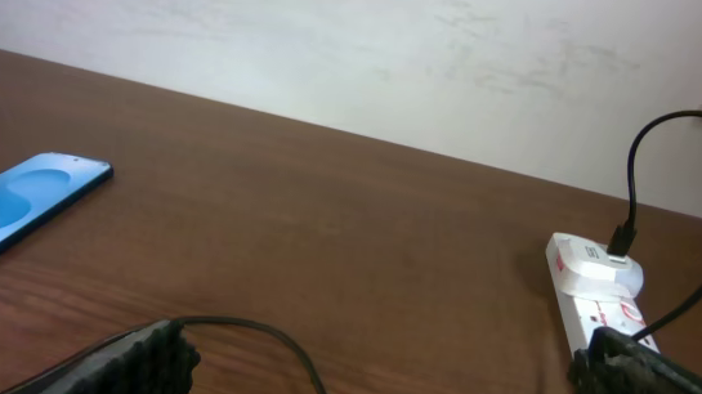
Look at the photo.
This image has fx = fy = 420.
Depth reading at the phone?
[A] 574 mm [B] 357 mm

[B]

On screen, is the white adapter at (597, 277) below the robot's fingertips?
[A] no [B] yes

[A]

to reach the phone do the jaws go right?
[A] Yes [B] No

[B]

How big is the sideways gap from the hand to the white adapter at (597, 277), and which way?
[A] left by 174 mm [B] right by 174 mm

[B]

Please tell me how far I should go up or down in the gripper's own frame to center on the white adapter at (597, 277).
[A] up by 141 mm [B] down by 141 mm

[B]

